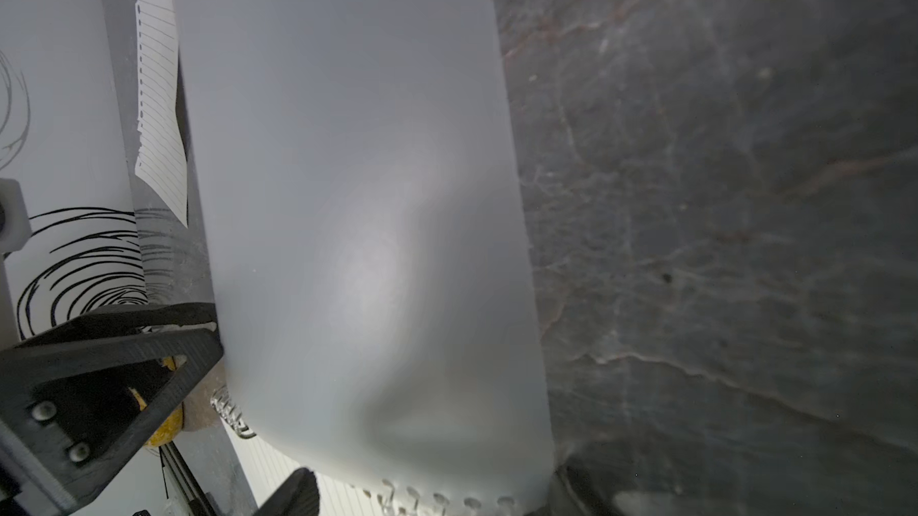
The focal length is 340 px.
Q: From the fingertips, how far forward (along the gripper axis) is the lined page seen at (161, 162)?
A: 28.5cm
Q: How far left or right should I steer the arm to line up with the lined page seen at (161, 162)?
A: 26.9cm to the left
